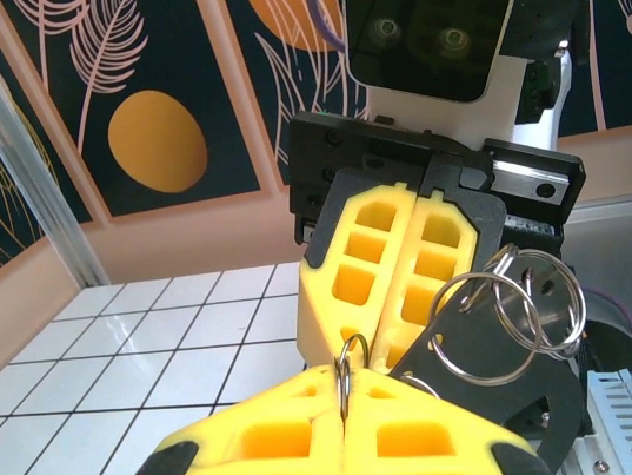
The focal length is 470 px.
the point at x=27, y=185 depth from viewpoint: 851mm
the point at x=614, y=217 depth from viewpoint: 652mm
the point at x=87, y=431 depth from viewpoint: 560mm
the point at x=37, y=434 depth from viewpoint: 580mm
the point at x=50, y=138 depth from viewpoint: 828mm
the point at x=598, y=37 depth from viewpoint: 591mm
